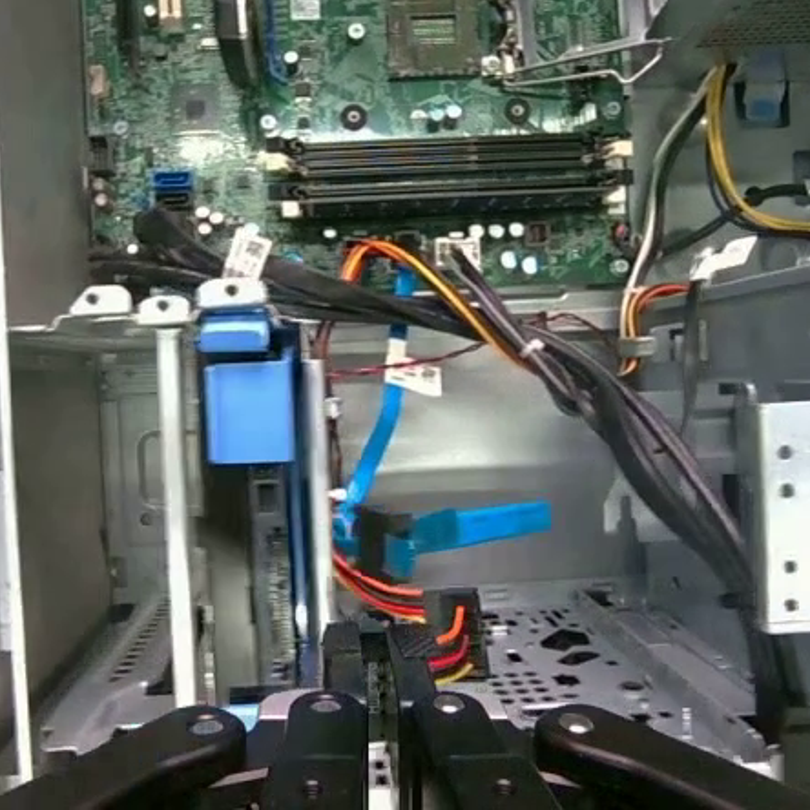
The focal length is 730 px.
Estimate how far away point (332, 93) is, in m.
0.33
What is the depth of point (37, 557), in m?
0.24
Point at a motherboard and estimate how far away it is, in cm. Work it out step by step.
Position in the image: (329, 90)
Opposite edges: (88, 110), (628, 110)
Size in the image = 628 − 88 = 540 px
Physical size ≈ 24.5 cm
Distance from the camera = focal length × physical size ÷ size in the image = 730 × 24.5 ÷ 540 = 33.1 cm
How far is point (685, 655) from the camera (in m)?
0.27
